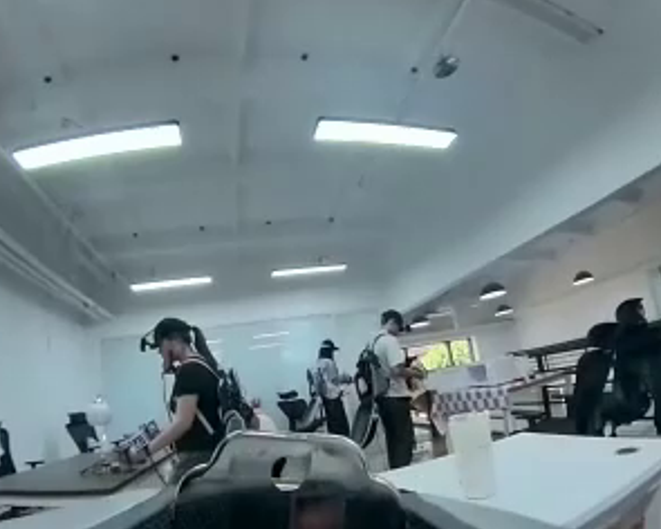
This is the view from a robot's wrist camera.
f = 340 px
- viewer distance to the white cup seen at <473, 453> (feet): 1.9
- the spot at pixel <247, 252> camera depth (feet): 19.2
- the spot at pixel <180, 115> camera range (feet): 9.4
